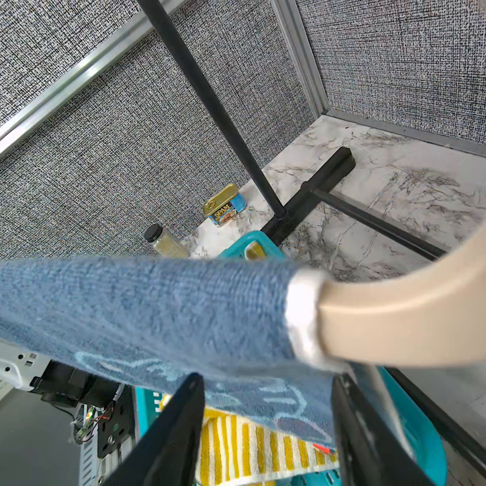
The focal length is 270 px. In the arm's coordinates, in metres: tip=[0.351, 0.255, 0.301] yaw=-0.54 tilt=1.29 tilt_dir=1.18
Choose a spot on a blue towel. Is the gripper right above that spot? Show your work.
Blue towel: pixel (106, 311)
Going straight down, the gripper lands at: (394, 483)
Offset right in the picture ≈ -0.050 m
Offset up in the picture ≈ 0.021 m
Picture right, in the arm's axes = (cos(yaw), sin(yaw)) = (cos(-0.54), sin(-0.54)) = (0.858, -0.514)
Picture up, in the arm's axes = (-sin(yaw), cos(yaw)) = (0.514, 0.858)
Move = offset right * picture right + offset up * picture up = -0.050 * (0.858, -0.514) + 0.021 * (0.514, 0.858) = (-0.032, 0.044) m
Goal = tip + move = (0.351, 0.255) + (-0.032, 0.044) = (0.319, 0.299) m
Distance to move = sqrt((-0.032)^2 + 0.044^2) = 0.054 m
Lined up (within 0.02 m)? 0.054 >= 0.02, so no
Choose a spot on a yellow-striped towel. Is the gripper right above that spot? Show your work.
Yellow-striped towel: pixel (246, 454)
Going straight down, the gripper lands at: (394, 483)
Offset right in the picture ≈ -0.139 m
Offset up in the picture ≈ 0.022 m
Picture right, in the arm's axes = (cos(yaw), sin(yaw)) = (cos(-0.54), sin(-0.54)) = (0.858, -0.514)
Picture up, in the arm's axes = (-sin(yaw), cos(yaw)) = (0.514, 0.858)
Move = offset right * picture right + offset up * picture up = -0.139 * (0.858, -0.514) + 0.022 * (0.514, 0.858) = (-0.108, 0.090) m
Goal = tip + move = (0.351, 0.255) + (-0.108, 0.090) = (0.243, 0.345) m
Distance to move = sqrt((-0.108)^2 + 0.090^2) = 0.141 m
Lined up (within 0.02 m)? 0.141 >= 0.02, so no
